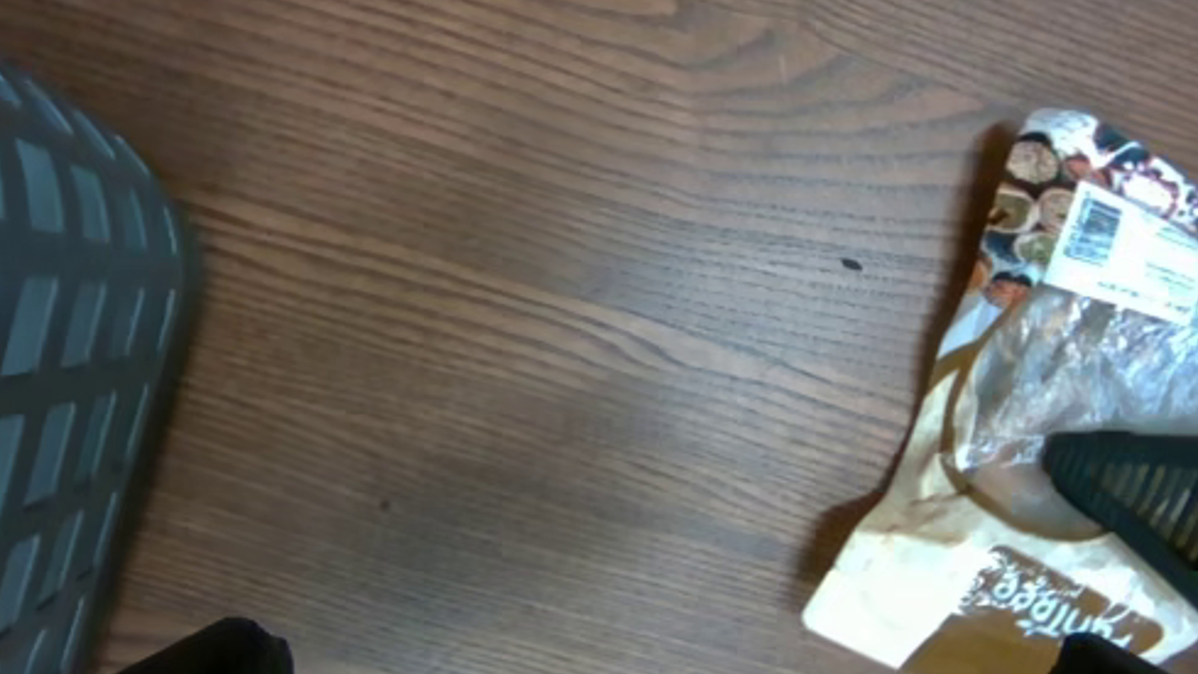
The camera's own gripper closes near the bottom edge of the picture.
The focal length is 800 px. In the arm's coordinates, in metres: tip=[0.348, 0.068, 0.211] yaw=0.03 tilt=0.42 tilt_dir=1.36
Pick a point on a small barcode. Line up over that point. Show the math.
Small barcode: pixel (1096, 224)
Going straight down, the gripper lands at: (602, 443)
Gap right in the image: about 0.178 m
Gap up in the image: about 0.085 m
Image right, in the arm's axes = (cos(yaw), sin(yaw)) = (cos(0.03), sin(0.03)) = (1.000, 0.030)
Image up, in the arm's axes = (-sin(yaw), cos(yaw)) = (-0.030, 1.000)
Move = gap right * image right + gap up * image up = 0.178 * (1.000, 0.030) + 0.085 * (-0.030, 1.000) = (0.175, 0.090) m
Target = tip + move = (0.348, 0.068) + (0.175, 0.090) = (0.523, 0.158) m
Distance to move = sqrt(0.175^2 + 0.090^2) = 0.197 m
Already lined up (within 0.02 m)? 0.197 >= 0.02, so no
